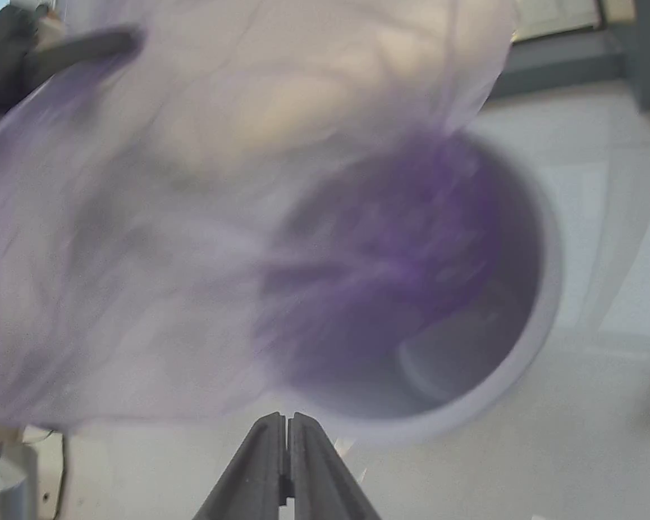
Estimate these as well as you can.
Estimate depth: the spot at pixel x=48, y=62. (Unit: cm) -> 9.4 centimeters
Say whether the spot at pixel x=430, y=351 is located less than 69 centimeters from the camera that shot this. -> yep
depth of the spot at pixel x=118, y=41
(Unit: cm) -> 10.3 centimeters
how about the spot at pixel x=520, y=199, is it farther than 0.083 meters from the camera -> yep
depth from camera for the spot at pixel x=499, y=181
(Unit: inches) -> 7.1 inches
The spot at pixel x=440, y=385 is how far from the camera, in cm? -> 33.9 centimeters
